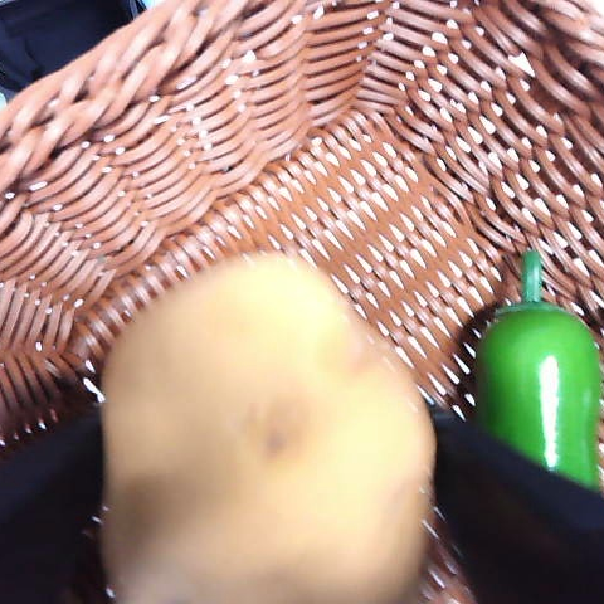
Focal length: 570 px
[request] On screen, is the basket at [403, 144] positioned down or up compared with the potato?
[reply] Up
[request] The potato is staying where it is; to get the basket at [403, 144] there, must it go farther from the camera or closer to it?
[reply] Closer
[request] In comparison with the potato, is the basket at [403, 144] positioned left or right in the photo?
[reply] Right
